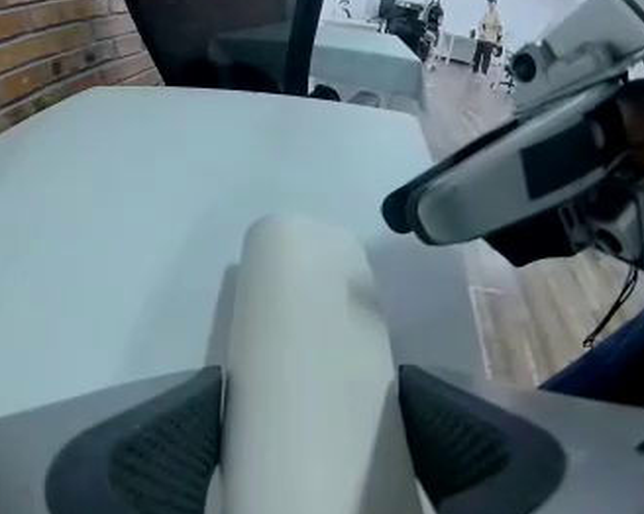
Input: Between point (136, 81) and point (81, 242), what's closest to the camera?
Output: Point (81, 242)
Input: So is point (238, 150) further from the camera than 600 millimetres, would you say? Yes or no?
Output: No
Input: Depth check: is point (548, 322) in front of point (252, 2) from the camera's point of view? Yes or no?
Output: No
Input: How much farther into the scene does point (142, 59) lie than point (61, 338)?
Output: 540 millimetres
